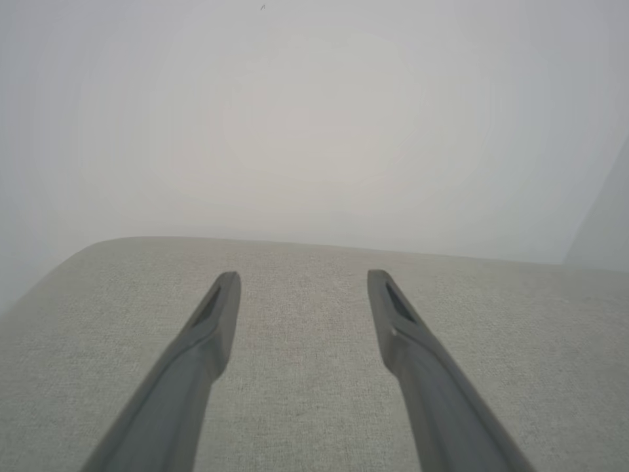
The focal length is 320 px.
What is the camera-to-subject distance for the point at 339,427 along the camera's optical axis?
22.7 centimetres

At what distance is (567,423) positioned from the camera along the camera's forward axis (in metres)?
0.238

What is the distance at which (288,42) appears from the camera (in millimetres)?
502

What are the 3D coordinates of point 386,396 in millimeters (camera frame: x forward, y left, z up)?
(249, -55, -123)

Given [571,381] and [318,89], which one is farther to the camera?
[318,89]

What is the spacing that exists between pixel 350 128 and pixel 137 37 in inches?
14.80

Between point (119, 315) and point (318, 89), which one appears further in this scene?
point (318, 89)

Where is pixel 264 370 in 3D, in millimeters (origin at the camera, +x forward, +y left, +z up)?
(261, 41, -109)

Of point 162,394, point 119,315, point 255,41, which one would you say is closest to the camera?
point 162,394

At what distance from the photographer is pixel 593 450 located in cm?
22.3

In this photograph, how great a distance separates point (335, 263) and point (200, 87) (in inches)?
14.90

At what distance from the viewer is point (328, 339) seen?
0.292m

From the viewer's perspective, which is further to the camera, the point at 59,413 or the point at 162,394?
the point at 59,413

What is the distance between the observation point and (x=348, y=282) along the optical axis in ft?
1.197

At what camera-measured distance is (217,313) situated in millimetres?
85

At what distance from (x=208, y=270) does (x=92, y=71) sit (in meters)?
0.410

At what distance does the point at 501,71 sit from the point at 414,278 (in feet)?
1.422

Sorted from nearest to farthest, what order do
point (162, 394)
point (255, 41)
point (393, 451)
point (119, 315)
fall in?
point (162, 394), point (393, 451), point (119, 315), point (255, 41)

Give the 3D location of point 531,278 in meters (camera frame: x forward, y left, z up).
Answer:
(0.397, -0.266, -0.053)

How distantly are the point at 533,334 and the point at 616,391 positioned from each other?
0.072 m

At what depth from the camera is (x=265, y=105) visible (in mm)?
547

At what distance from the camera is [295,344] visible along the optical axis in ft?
0.934

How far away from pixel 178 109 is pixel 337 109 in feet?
0.899
